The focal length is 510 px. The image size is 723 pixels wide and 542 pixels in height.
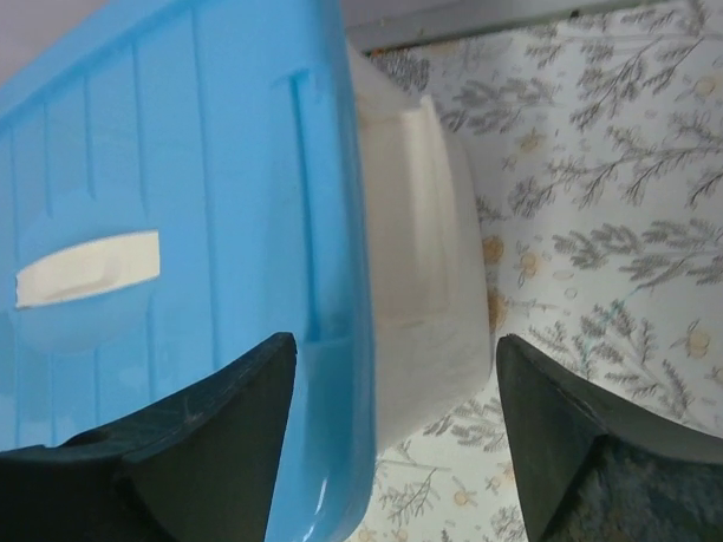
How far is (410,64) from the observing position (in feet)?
1.191

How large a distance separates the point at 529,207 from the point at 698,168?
9.1 centimetres

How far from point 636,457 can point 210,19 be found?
0.201 metres

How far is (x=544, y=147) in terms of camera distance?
303mm

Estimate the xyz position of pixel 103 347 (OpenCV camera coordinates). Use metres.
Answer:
(-0.114, 0.034, 0.234)

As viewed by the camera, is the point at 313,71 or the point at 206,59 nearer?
the point at 313,71

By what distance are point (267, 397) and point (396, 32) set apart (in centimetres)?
33.6

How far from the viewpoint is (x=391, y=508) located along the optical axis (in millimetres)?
355

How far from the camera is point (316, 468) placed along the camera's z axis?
0.497ft

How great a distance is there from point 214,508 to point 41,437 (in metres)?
0.230

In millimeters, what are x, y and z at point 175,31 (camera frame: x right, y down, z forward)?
(-74, -96, 210)

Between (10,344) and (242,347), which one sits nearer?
(242,347)

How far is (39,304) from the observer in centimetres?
27.6

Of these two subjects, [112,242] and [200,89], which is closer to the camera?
[200,89]

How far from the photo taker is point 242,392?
0.329ft

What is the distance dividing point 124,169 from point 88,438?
0.177m

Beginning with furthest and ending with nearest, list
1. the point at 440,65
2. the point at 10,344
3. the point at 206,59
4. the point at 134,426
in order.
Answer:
1. the point at 440,65
2. the point at 10,344
3. the point at 206,59
4. the point at 134,426

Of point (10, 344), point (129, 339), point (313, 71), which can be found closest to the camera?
point (313, 71)

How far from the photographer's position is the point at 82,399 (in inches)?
9.61

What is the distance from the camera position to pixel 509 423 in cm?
12.7

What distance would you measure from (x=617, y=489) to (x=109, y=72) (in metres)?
0.259

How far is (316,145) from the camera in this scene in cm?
15.9

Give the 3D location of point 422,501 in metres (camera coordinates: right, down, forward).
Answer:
(0.042, 0.156, 0.341)
